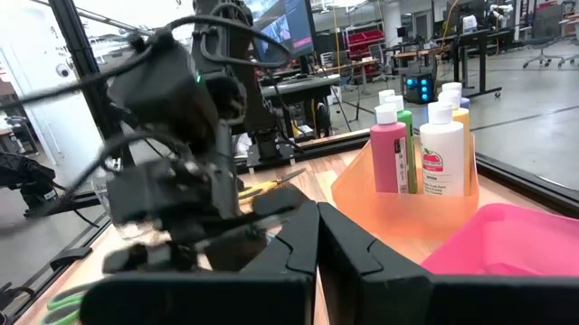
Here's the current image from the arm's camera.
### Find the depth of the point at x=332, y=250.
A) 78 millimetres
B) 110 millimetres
A

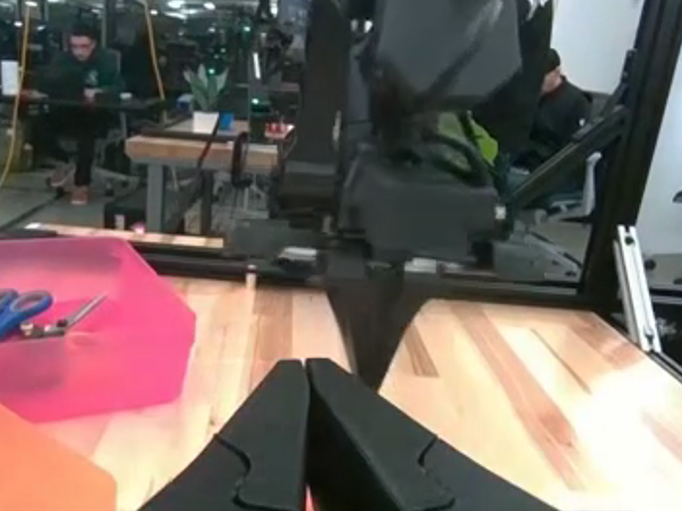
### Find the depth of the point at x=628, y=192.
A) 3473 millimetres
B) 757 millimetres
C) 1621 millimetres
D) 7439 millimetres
B

